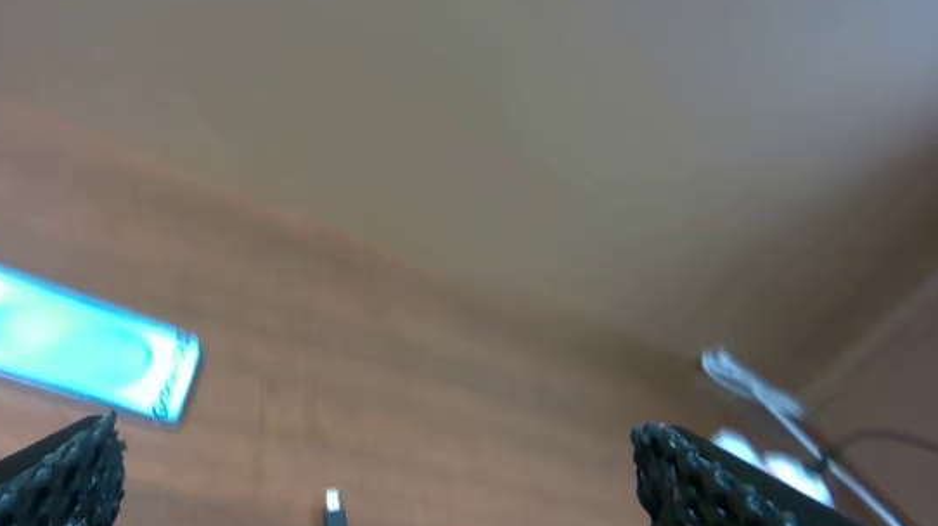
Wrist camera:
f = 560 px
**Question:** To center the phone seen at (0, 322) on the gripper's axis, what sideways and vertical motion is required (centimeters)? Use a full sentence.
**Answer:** In the end effector's frame, pointing the fingers straight at the phone seen at (0, 322) calls for a shift of 22.1 centimeters to the left and 10.4 centimeters down.

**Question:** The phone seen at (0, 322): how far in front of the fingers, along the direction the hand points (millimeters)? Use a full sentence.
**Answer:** Projected onto the approach axis, the distance from the fingertips to the phone seen at (0, 322) comes to 193 millimeters.

